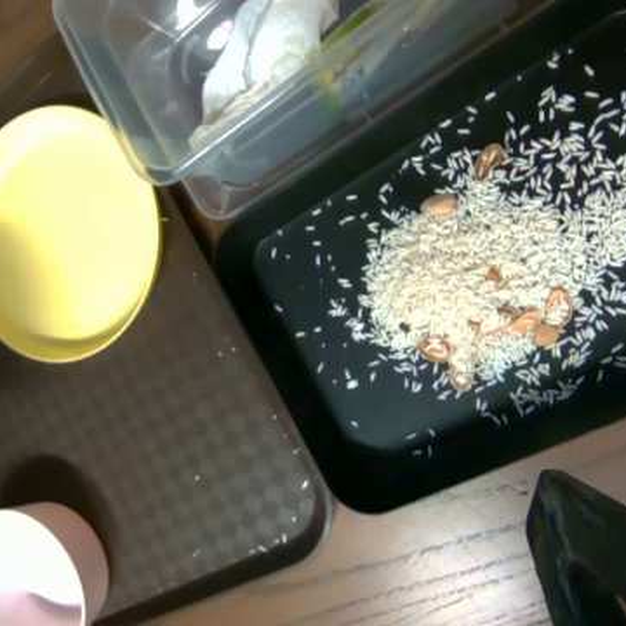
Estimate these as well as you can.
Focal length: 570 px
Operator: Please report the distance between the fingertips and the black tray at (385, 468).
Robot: It measures 27.3 centimeters.
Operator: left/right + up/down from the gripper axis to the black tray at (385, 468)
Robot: Aligning the claw with the black tray at (385, 468) in the gripper's own frame takes 8.5 centimeters right and 16.1 centimeters down.
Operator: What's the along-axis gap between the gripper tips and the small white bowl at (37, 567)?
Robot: That'd be 25.4 centimeters.
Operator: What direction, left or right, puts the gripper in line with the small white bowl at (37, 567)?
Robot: I'd say left.
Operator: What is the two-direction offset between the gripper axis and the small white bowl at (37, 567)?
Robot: The gripper should go 16.9 centimeters left and 30.7 centimeters down.
